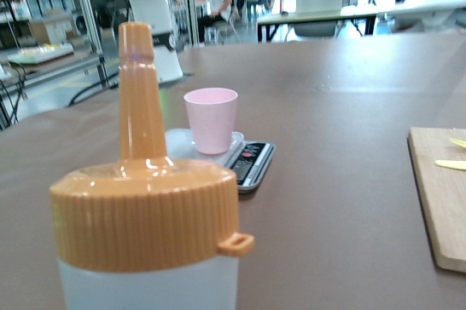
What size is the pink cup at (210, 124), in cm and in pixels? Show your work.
Actual size ≈ 10.3 cm
Endpoints: (210, 88), (210, 153)
Size in the image = 153 − 88 = 65 px
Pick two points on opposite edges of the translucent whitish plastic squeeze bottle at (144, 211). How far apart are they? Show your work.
Actual size ≈ 4.7 cm
Endpoints: (53, 222), (237, 200)
Size in the image = √((237 − 53)² + (222 − 200)²) = 185 px
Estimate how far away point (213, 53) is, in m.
1.456
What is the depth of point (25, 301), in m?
0.344
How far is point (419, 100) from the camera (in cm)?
70.7
